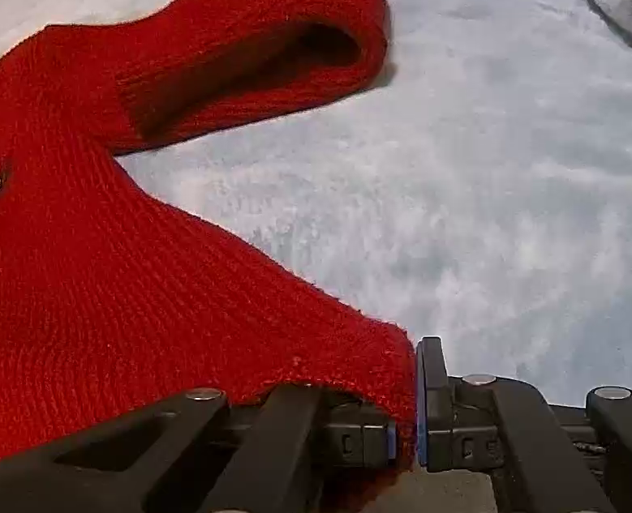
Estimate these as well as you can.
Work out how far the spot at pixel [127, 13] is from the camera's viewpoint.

55.2 cm

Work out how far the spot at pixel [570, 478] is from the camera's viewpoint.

6.5 cm

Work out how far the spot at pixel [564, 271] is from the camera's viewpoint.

23.7 cm

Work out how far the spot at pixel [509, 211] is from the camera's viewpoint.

26.5 cm

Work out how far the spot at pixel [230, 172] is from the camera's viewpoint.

34.7 cm

